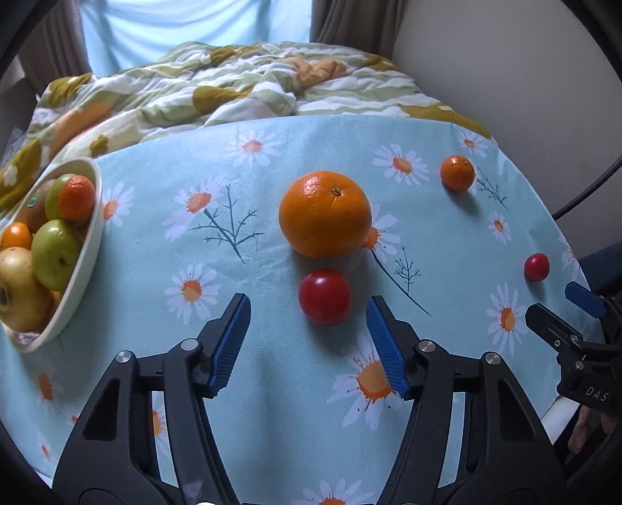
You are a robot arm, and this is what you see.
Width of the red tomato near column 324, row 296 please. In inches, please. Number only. 1.2
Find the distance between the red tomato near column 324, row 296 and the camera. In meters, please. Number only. 0.125
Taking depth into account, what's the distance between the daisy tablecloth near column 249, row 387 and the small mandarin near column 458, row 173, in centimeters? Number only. 24.2
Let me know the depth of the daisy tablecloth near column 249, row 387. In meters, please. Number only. 0.117
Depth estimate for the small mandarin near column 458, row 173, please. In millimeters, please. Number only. 190
